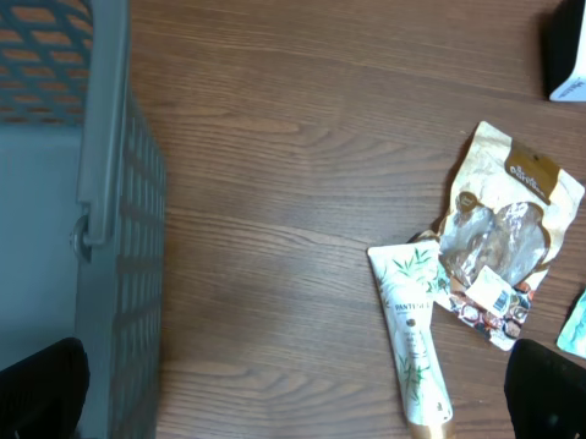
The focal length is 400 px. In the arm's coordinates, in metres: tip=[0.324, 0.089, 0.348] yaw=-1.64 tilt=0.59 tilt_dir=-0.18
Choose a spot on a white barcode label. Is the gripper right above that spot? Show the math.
White barcode label: at (491, 291)
Where the gripper would land: (265, 290)
Offset right in the picture ≈ 0.249 m
Offset up in the picture ≈ 0.001 m
Picture right, in the arm's axes = (cos(yaw), sin(yaw)) = (cos(-1.64), sin(-1.64)) = (-0.069, -0.998)
Picture up, in the arm's axes = (-sin(yaw), cos(yaw)) = (0.998, -0.069)
Move = offset right × picture right + offset up × picture up = 0.249 × (-0.069, -0.998) + 0.001 × (0.998, -0.069) = (-0.016, -0.249) m
New position = tip + move = (0.324, 0.089) + (-0.016, -0.249) = (0.308, -0.160) m
Distance to move = √((-0.016)² + (-0.249)²) = 0.250 m
Lined up (within 0.02 m)? 0.250 ≥ 0.02, so no
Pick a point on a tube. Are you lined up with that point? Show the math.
Tube: at (412, 279)
Where the gripper would land: (265, 290)
Offset right in the picture ≈ 0.159 m
Offset up in the picture ≈ 0.014 m
Picture right, in the arm's axes = (cos(yaw), sin(yaw)) = (cos(-1.64), sin(-1.64)) = (-0.069, -0.998)
Picture up, in the arm's axes = (-sin(yaw), cos(yaw)) = (0.998, -0.069)
Move = offset right × picture right + offset up × picture up = 0.159 × (-0.069, -0.998) + 0.014 × (0.998, -0.069) = (0.003, -0.160) m
New position = tip + move = (0.324, 0.089) + (0.003, -0.160) = (0.327, -0.071) m
Distance to move = √(0.003² + (-0.160)²) = 0.160 m
Lined up (within 0.02 m)? 0.160 ≥ 0.02, so no
